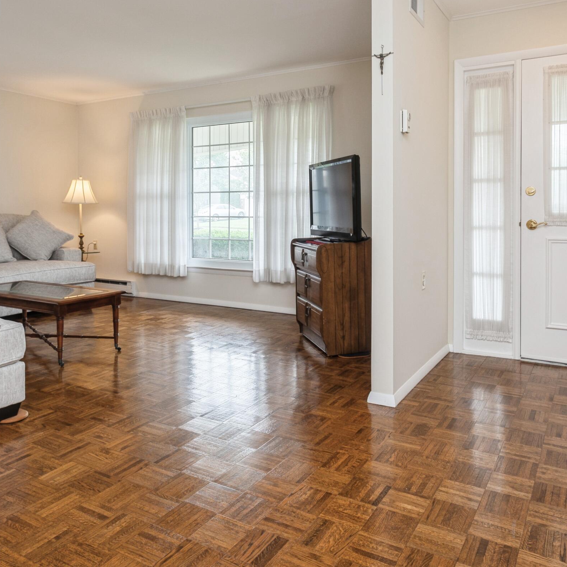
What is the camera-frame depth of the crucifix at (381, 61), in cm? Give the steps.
Edges: (391, 51), (380, 94)
Actual size parallel to the image plane ≈ 23.2 cm
Apparent size = √((391 - 380)² + (94 - 51)²) = 44 px
Focal length ≈ 510 px
Depth = focal length · actual size / apparent size = 510 · 23.2 / 44 = 268.9 cm
